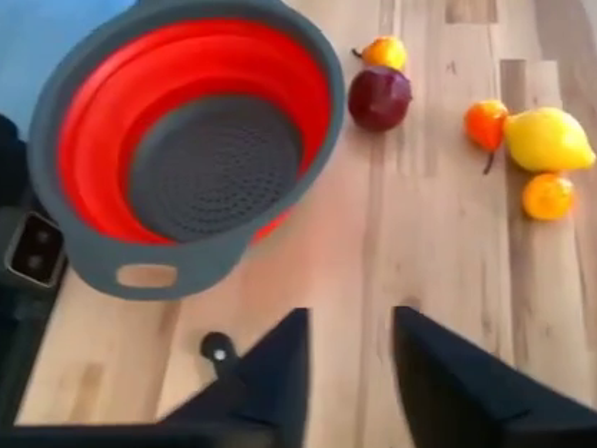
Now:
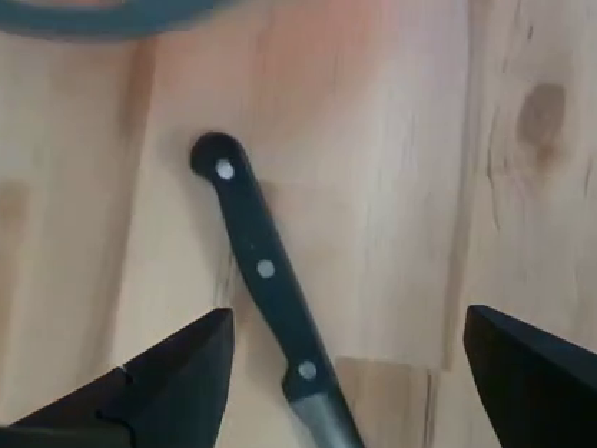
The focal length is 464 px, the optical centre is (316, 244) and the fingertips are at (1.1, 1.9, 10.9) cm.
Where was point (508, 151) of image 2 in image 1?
[389, 335]
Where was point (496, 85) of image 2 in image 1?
[379, 299]
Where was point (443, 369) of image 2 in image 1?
out of view
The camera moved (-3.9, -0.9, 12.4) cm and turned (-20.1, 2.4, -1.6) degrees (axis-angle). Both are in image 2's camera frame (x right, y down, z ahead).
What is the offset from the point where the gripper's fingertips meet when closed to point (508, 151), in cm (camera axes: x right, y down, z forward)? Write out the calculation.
Match in image 1: (389, 335)
Lens distortion: small
Corrected for the turn = (389, 335) rotated by (20.1, -2.4, 1.6) degrees = (368, 172)
Shift in x = 368 - 508 = -140 px
Pixels from centre = 368 - 316 = 52 px
Depth = (focal length * move right - pixels from centre * move ahead) / shift = (464 * (-3.9) - 52 * 12.4) / (-140) = (-1809.6 - 644.8) / (-140) = -2454.4 / (-140) = 17.5 cm
Right of the camera = (x - centre x) * depth / focal length = (508 - 316) * 17.5 / 464 = 7.2 cm
Down from the camera = (y - centre y) * depth / focal length = (151 - 244) * 17.5 / 464 = -3.5 cm
Offset = (right, down, depth) - fingertips = (7.2, -3.5, 17.5) - (1.1, 1.9, 10.9) = (6.1, -5.4, 6.6) cm
Is that point where the fingertips would close? no
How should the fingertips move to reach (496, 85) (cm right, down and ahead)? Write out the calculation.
Match in image 1: (379, 299)
Lens distortion: small
Corrected for the turn = (379, 299) rotated by (20.1, -2.4, 1.6) degrees = (361, 136)
Shift in x = 361 - 496 = -135 px
Pixels from centre = 361 - 316 = 45 px
Depth = (focal length * move right - pixels from centre * move ahead) / shift = (464 * (-3.9) - 45 * 12.4) / (-135) = (-1809.6 - 558) / (-135) = -2367.6 / (-135) = 17.5 cm
Right of the camera = (x - centre x) * depth / focal length = (496 - 316) * 17.5 / 464 = 6.8 cm
Down from the camera = (y - centre y) * depth / focal length = (85 - 244) * 17.5 / 464 = -6.0 cm
Offset = (right, down, depth) - fingertips = (6.8, -6.0, 17.5) - (1.1, 1.9, 10.9) = (5.7, -7.9, 6.6) cm
Is that point where the fingertips would close? no
